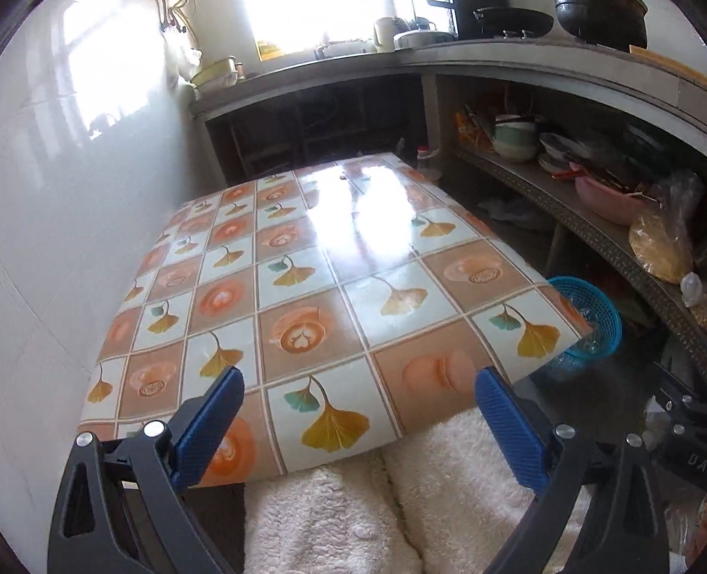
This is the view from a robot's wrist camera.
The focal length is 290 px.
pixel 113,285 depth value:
0.40 m
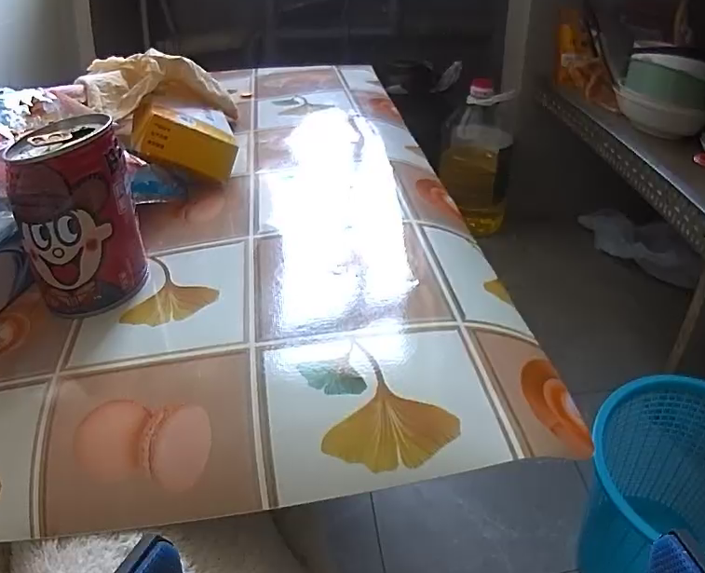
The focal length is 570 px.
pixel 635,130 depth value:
0.84 m
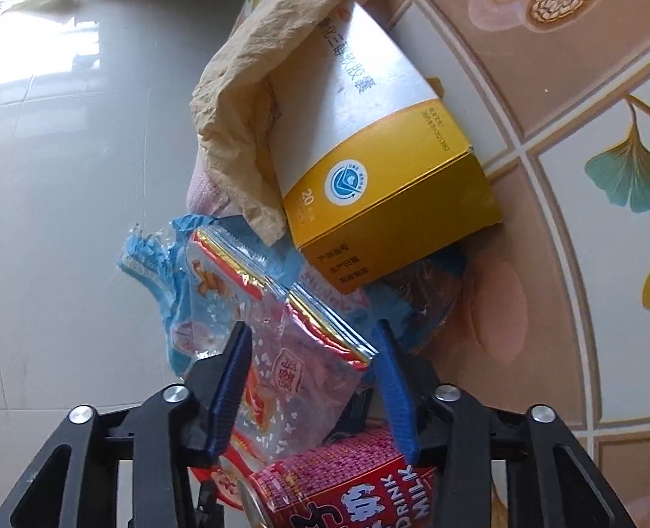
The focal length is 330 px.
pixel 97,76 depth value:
0.50 m
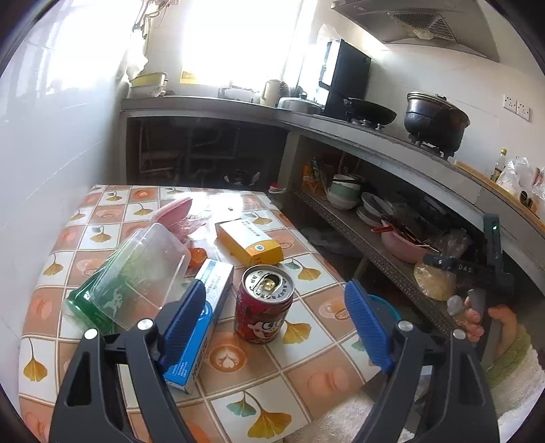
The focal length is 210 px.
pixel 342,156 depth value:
1.24 m
